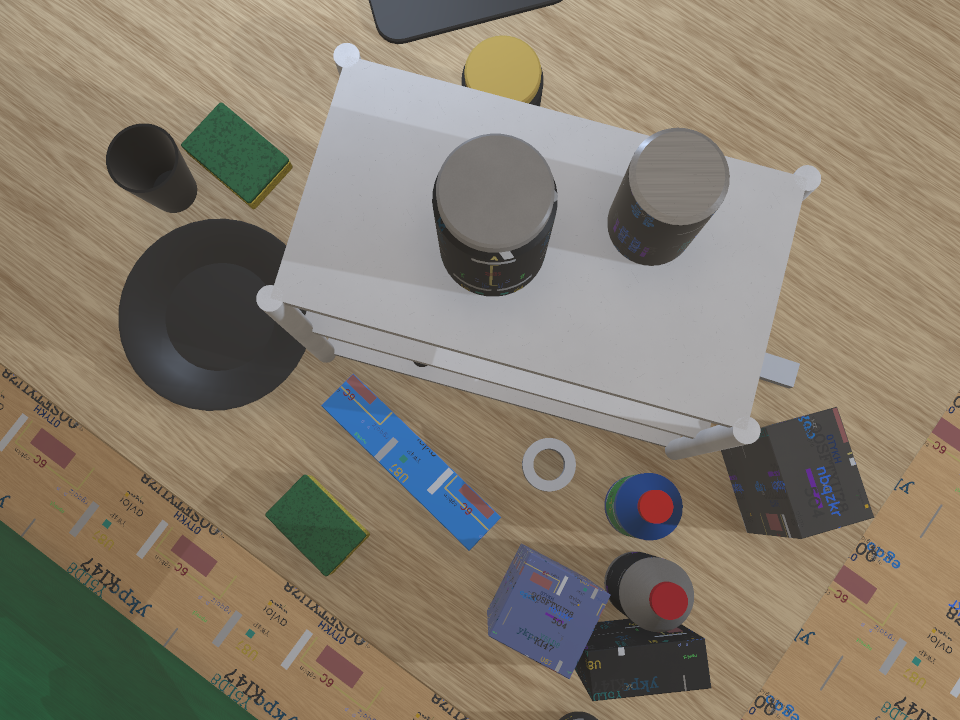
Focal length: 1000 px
* **distance from the sponge at 317,524 to the bottle at 649,590:** 331 millimeters
* **the spot at 409,643 distance from lens:** 1004 millimeters
* **viewer distance to the spot at 1,425:** 1637 millimeters
* **less depth (the sponge at 317,524 vs the bottle at 649,590):** the bottle
* **the cup at 150,166 distance to camera:** 1044 millimeters
* **the spot at 874,423 depth:** 1034 millimeters
